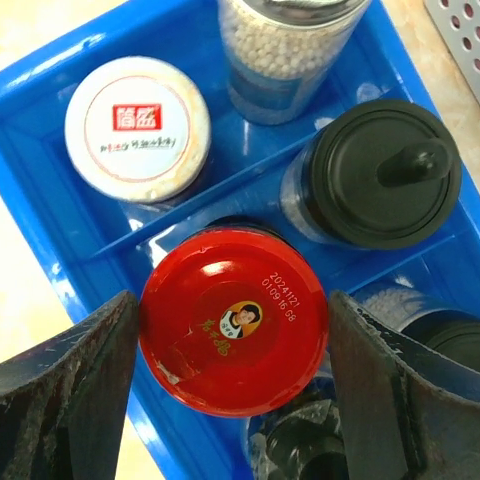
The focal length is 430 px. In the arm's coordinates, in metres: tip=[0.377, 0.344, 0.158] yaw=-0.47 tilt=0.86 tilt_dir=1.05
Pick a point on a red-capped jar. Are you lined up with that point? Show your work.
Red-capped jar: at (233, 299)
Spot straight below the gripper: (235, 302)
Gap right in the image ≈ -0.001 m
Gap up in the image ≈ 0.003 m
Image right, in the arm's axes = (cos(yaw), sin(yaw)) = (cos(-0.47), sin(-0.47)) = (0.892, -0.453)
Image up, in the arm's axes = (-sin(yaw), cos(yaw)) = (0.453, 0.892)
Move = gap right × image right + gap up × image up = -0.001 × (0.892, -0.453) + 0.003 × (0.453, 0.892) = (0.000, 0.003) m
Goal = tip + move = (0.377, 0.344) + (0.000, 0.003) = (0.377, 0.347) m
Length of the move = √(0.000² + 0.003²) = 0.003 m
Lined up (within 0.02 m)? 0.003 < 0.02, so yes
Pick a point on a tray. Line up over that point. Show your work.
Tray: at (83, 230)
Spot straight below the gripper: (235, 302)
Gap right in the image ≈ -0.082 m
Gap up in the image ≈ 0.025 m
Image right, in the arm's axes = (cos(yaw), sin(yaw)) = (cos(-0.47), sin(-0.47)) = (0.892, -0.453)
Image up, in the arm's axes = (-sin(yaw), cos(yaw)) = (0.453, 0.892)
Move = gap right × image right + gap up × image up = -0.082 × (0.892, -0.453) + 0.025 × (0.453, 0.892) = (-0.062, 0.059) m
Goal = tip + move = (0.377, 0.344) + (-0.062, 0.059) = (0.315, 0.403) m
Length of the move = √((-0.062)² + 0.059²) = 0.086 m
Already lined up (within 0.02 m)? 0.086 ≥ 0.02, so no
